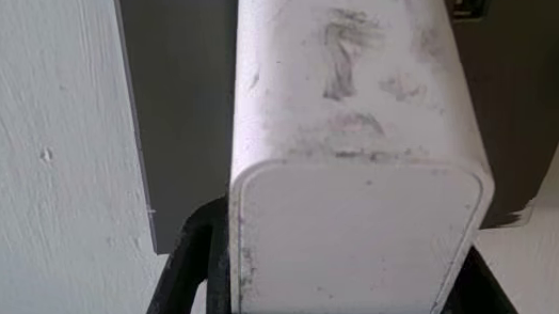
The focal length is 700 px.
Q: dist the adapter seen at (355,168) to the dark grey wall socket seen at (173,18) (cm)?
A: Roughly 5.8 cm
Q: How far away from the viewer does the dark grey wall socket seen at (173,18) sit (cm)?
A: Roughly 12.5 cm
Q: Which object lies further away from the lens, the adapter seen at (355,168) or point (89,67)?
A: Point (89,67)
Q: Could you estimate how far point (152,138) is from the camera (cm)?
A: Roughly 14.1 cm
Q: Point (277,240) is how far from the camera (cm)?
A: Roughly 8.9 cm
Q: What's the distance between point (152,138) and point (512,152) (cm)?
A: Roughly 7.8 cm
Q: Which is at less depth: point (512,152) or point (354,287)?
A: Point (354,287)
